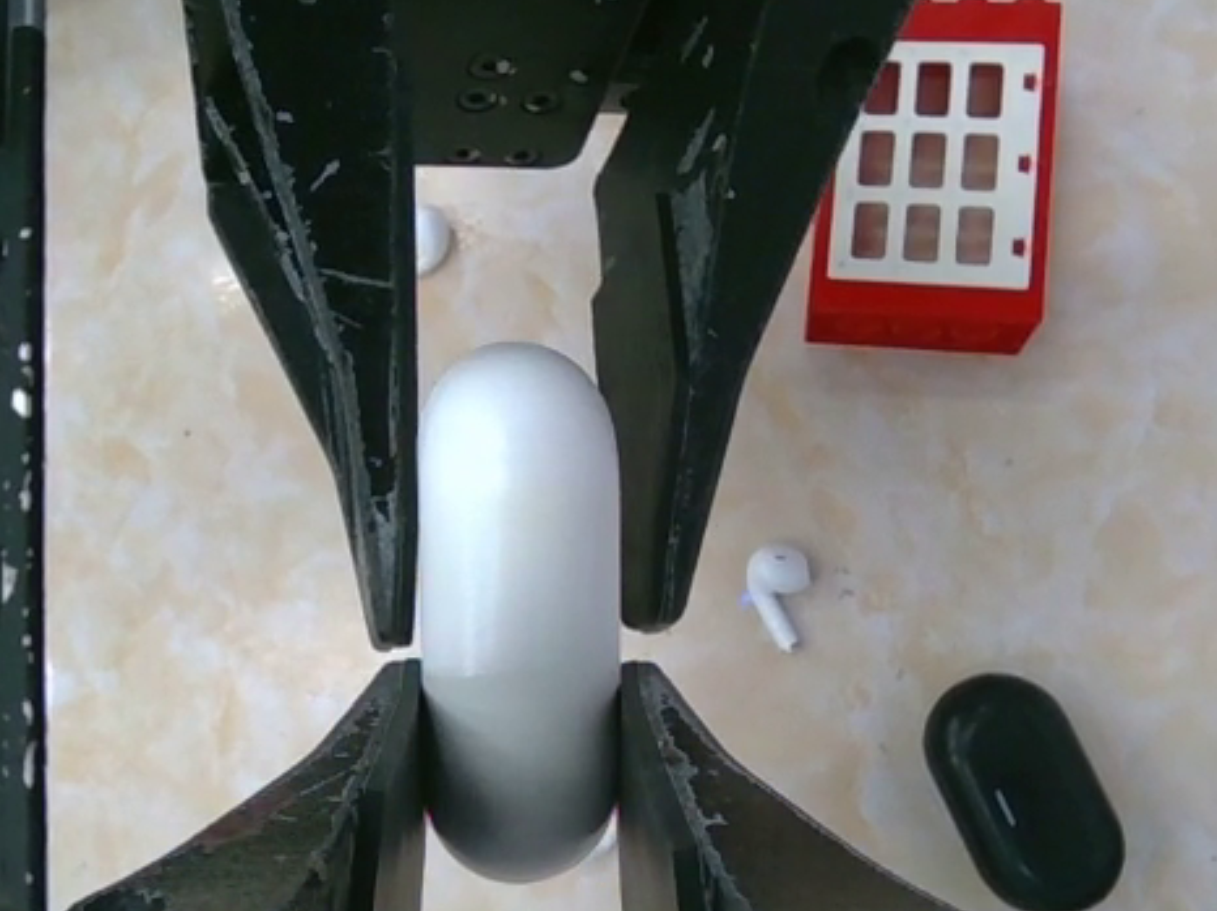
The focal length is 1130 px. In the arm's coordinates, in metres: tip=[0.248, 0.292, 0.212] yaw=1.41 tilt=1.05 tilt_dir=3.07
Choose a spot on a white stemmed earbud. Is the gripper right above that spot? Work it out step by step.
White stemmed earbud: pixel (776, 578)
Going straight down, the gripper lands at: (529, 690)
Error right in the image ~ 0.042 m
Error up in the image ~ 0.039 m
Image right, in the arm's axes = (cos(yaw), sin(yaw)) = (cos(1.41), sin(1.41)) = (0.160, 0.987)
Image up, in the arm's axes = (-sin(yaw), cos(yaw)) = (-0.987, 0.160)
Move = error right * image right + error up * image up = 0.042 * (0.160, 0.987) + 0.039 * (-0.987, 0.160) = (-0.032, 0.048) m
New position = tip + move = (0.248, 0.292) + (-0.032, 0.048) = (0.216, 0.340) m
Length of the move = sqrt((-0.032)**2 + 0.048**2) = 0.058 m
Lined up (within 0.02 m)? 0.058 >= 0.02, so no
